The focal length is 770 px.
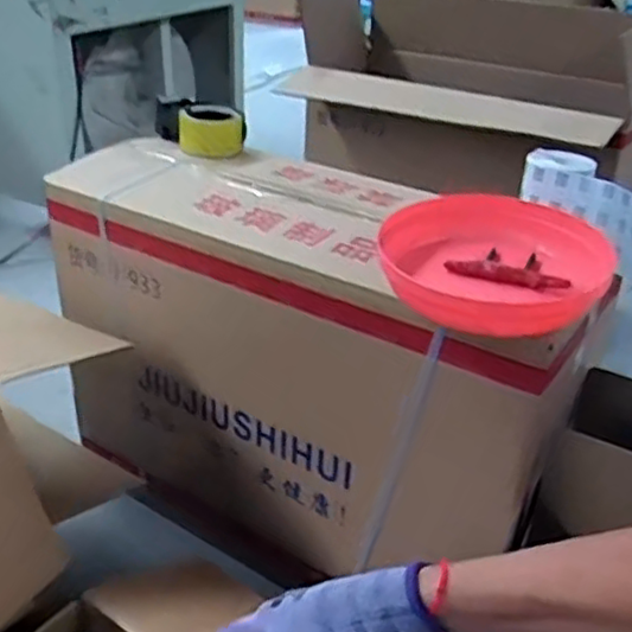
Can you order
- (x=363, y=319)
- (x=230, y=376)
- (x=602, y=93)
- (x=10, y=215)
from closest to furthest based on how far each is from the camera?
(x=363, y=319) < (x=230, y=376) < (x=602, y=93) < (x=10, y=215)

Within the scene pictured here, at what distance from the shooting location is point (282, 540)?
1114mm

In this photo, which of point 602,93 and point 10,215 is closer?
point 602,93

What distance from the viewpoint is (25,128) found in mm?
2123

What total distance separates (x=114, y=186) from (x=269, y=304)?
0.30 metres

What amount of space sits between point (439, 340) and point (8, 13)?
1611mm

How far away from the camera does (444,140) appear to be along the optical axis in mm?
1619

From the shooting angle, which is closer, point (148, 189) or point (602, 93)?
point (148, 189)

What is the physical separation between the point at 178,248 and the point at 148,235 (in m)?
0.05

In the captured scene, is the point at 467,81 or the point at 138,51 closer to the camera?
the point at 467,81

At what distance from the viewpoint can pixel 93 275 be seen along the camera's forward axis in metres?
1.08

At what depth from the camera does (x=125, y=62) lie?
7.540ft

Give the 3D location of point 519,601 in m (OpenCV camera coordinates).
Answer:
(0.112, 0.157, 0.427)

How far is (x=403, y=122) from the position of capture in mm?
1650

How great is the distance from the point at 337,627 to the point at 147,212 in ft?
2.20

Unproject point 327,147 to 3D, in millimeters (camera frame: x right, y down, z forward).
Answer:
(29, -408, 1869)

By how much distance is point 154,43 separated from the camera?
236.5cm

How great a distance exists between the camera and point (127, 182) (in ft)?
3.47

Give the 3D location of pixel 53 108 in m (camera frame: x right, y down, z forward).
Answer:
(-0.704, -0.558, 2.048)

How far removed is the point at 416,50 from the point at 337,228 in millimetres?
1253

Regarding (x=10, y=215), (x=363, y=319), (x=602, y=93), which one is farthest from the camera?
(x=10, y=215)

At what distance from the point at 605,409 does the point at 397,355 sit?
0.26 m

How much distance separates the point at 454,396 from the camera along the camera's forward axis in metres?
0.83
